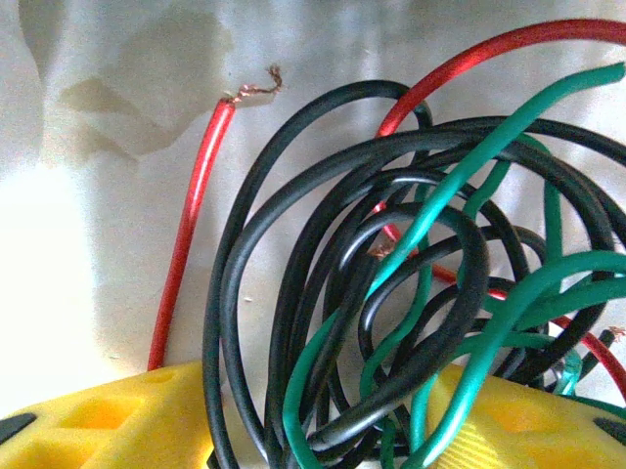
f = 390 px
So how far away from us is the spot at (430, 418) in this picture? around 0.079 meters
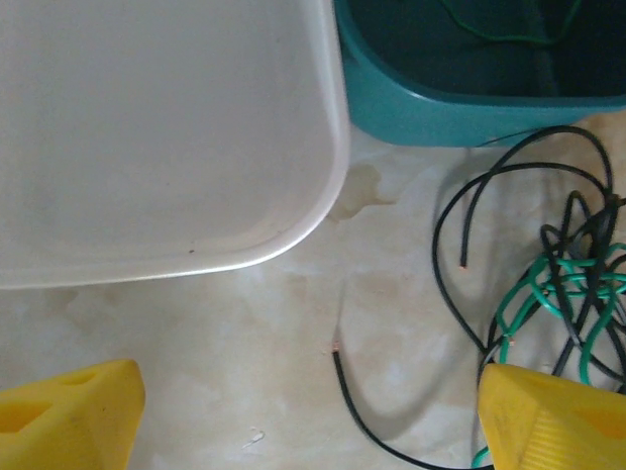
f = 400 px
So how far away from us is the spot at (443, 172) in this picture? around 0.224 meters
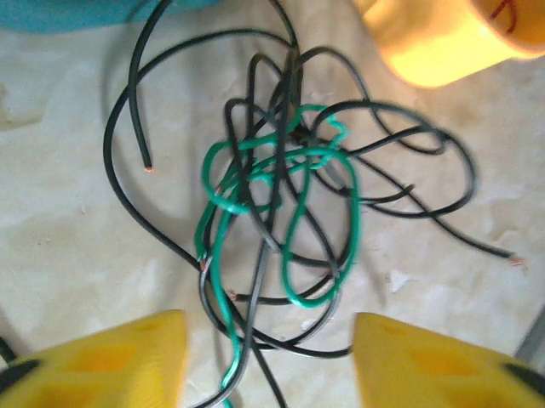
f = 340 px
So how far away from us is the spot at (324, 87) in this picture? around 0.191 meters
